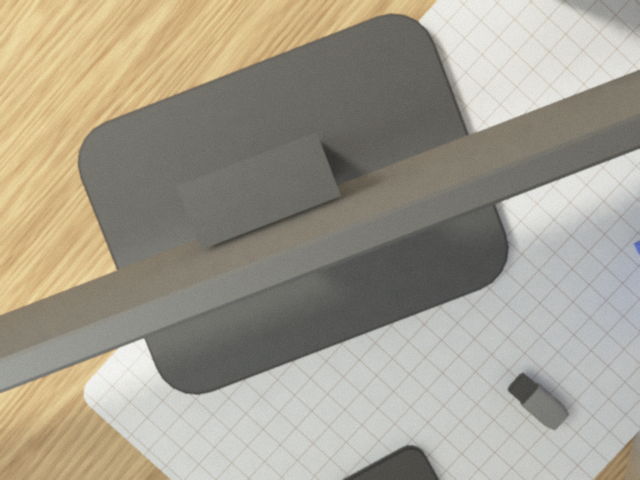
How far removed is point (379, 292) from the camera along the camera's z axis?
73.8 centimetres

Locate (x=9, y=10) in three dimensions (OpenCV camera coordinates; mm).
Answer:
(-181, -134, 738)

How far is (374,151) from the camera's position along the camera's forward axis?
28.82 inches

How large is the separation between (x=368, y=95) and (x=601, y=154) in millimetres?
432

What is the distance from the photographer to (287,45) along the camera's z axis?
0.74 m

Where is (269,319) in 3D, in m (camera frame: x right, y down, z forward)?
(-0.030, 0.046, 0.739)

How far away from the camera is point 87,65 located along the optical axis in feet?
2.43

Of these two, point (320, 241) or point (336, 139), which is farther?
point (336, 139)

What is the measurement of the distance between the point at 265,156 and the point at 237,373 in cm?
30.0

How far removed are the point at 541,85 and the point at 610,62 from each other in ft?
0.14

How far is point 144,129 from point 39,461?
20.9cm

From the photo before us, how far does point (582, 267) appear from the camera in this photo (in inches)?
29.39

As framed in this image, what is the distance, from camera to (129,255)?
0.74 m

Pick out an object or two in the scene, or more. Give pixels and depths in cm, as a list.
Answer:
- monitor (362, 128): 73.1 cm

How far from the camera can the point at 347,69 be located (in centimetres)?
72.9

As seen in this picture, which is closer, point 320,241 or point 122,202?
point 320,241

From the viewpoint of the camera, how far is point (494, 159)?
347 millimetres
